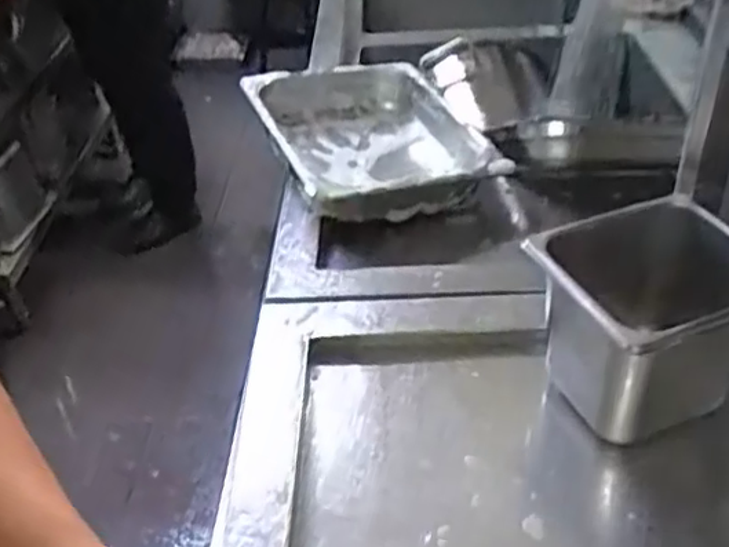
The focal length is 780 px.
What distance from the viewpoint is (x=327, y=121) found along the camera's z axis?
1149mm

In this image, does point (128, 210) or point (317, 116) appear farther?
point (128, 210)

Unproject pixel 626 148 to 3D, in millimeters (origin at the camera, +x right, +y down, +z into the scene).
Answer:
(341, -163, 1005)

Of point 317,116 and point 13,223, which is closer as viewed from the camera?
point 317,116

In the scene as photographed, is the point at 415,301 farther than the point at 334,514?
Yes

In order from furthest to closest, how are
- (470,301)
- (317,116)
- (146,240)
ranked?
(146,240) > (317,116) > (470,301)

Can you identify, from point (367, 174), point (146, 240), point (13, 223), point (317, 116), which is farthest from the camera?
point (146, 240)

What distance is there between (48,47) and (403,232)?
185.2 cm

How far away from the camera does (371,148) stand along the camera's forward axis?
1.098 m

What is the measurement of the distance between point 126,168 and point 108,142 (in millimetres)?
98

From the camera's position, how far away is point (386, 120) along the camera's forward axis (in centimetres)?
120.9

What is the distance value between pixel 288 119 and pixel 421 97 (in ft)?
0.651

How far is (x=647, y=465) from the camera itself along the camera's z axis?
2.261ft

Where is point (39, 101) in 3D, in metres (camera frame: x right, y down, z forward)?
(-1.013, -0.536, 2.495)

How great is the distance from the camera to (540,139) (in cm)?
100.1

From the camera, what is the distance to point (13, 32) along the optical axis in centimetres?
240.5

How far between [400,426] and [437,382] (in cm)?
7.0

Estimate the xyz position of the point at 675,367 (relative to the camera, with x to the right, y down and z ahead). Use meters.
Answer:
(0.284, 0.085, 0.696)

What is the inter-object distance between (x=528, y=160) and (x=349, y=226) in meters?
0.276

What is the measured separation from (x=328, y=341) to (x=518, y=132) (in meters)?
0.413

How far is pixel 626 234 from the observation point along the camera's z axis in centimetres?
68.4

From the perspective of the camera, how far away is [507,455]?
2.216ft

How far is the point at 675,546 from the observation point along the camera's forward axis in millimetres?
593
